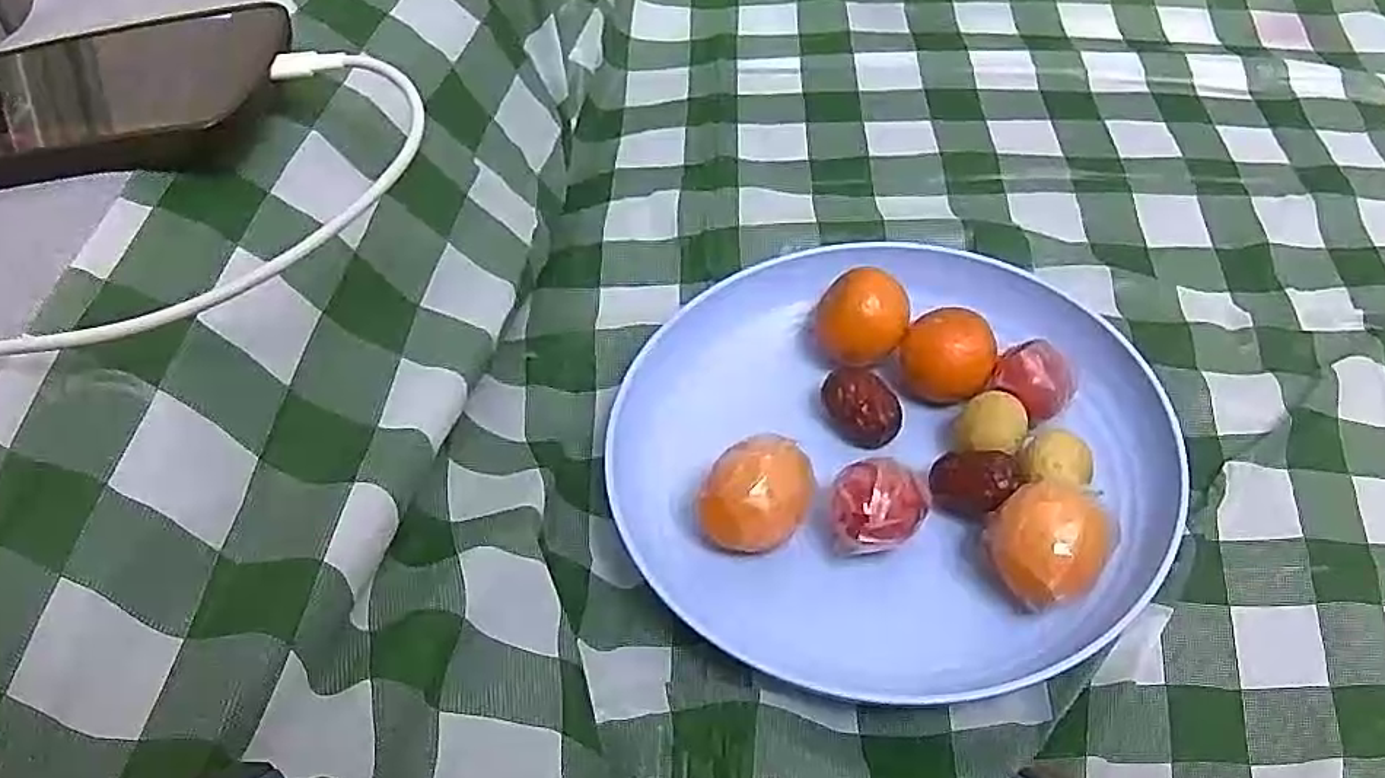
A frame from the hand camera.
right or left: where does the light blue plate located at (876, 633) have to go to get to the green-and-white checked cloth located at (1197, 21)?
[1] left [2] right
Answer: 2
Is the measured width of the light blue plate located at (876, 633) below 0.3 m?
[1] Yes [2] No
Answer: 1
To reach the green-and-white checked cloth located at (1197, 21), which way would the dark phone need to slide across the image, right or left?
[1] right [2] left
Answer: 1
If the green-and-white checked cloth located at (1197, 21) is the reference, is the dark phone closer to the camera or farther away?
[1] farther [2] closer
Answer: 2
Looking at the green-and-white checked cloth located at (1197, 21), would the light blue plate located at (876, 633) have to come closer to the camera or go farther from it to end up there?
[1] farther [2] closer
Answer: 1
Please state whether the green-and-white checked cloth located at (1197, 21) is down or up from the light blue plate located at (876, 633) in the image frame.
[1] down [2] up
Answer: 2
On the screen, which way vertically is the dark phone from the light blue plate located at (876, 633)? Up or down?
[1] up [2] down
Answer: 1
